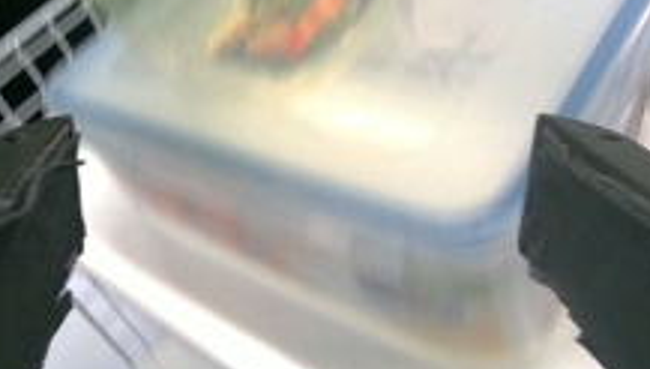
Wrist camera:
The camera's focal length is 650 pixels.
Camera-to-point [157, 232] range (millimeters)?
Maybe 253 mm.

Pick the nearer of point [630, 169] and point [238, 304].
It looks like point [630, 169] is nearer.

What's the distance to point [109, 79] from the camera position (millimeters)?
It's 232 mm away.

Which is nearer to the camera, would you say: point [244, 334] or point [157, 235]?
Point [244, 334], I think.

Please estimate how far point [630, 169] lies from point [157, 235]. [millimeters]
They're about 198 mm apart.

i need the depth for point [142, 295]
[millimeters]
Somewhere near 234 mm.

